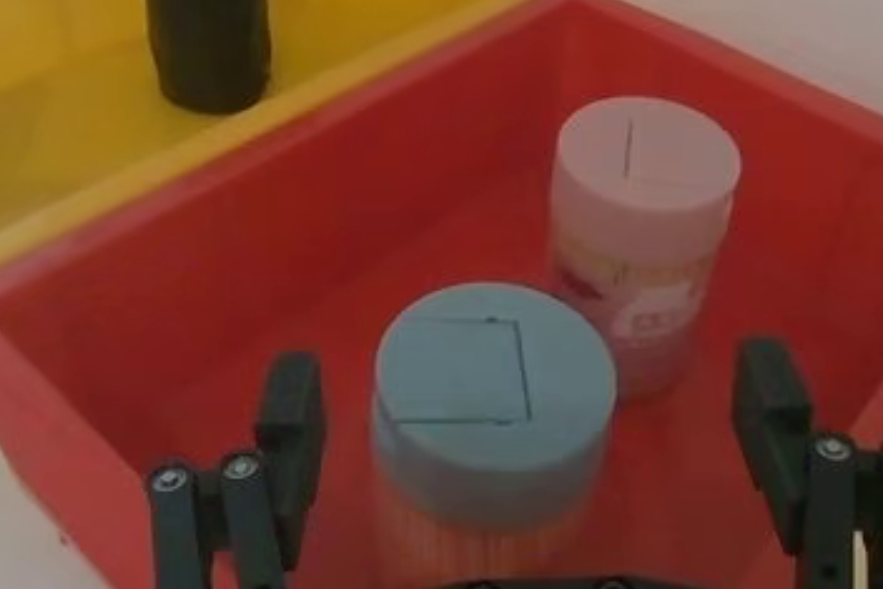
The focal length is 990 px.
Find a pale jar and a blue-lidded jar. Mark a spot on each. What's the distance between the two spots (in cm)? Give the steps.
Pale jar: pixel (643, 214), depth ≈ 25.3 cm
Blue-lidded jar: pixel (497, 392), depth ≈ 19.9 cm
Offset in the image plane ≈ 5.0 cm
Depth offset = 25.3 − 19.9 = 5.4 cm
Total distance = √(offset in the image plane² + depth offset²) = √(5.0² + 5.4²) = 7.4 cm
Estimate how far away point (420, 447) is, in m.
0.190
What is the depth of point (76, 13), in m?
0.420
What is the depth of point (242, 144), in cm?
28.3
